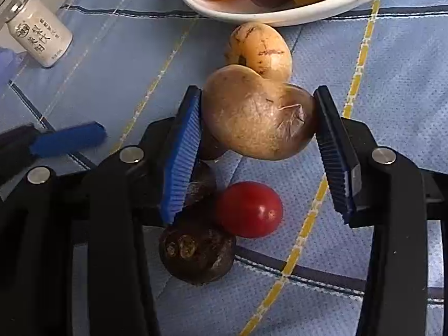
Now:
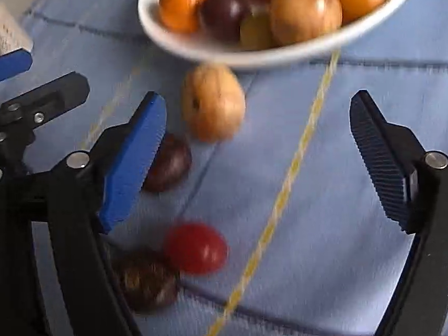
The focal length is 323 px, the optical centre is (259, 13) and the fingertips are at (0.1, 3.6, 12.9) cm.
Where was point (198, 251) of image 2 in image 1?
[252, 214]
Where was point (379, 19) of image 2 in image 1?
out of view
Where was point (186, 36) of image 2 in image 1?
[228, 2]
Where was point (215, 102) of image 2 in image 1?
[261, 59]
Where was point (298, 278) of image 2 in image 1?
[356, 232]
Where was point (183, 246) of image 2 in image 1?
[237, 211]
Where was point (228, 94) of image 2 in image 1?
[273, 51]
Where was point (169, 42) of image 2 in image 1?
[211, 10]
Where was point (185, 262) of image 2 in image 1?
[240, 227]
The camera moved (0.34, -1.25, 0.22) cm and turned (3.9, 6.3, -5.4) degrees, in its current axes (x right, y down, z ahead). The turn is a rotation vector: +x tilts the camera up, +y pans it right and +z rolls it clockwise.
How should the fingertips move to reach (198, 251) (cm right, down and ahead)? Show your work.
Same point in image 1: (252, 214)
Lens distortion: too large to triangulate
Depth by eye: about 11.6 cm
Right of the camera: about -2.8 cm
Down from the camera: about 10.9 cm
Offset = (right, down, depth) - fingertips = (-2.8, 10.9, 11.6) - (0.1, 3.6, 12.9) = (-2.9, 7.3, -1.3) cm
Would closing now pinch that exact spot? no
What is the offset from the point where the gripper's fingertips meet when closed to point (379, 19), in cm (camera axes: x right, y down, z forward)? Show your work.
Same point in image 1: out of view, so can't triangulate
Depth by eye: about 18.4 cm
Right of the camera: about 7.2 cm
Down from the camera: about 0.3 cm
Offset = (right, down, depth) - fingertips = (7.2, 0.3, 18.4) - (0.1, 3.6, 12.9) = (7.1, -3.3, 5.5) cm
Would closing now pinch that exact spot? no
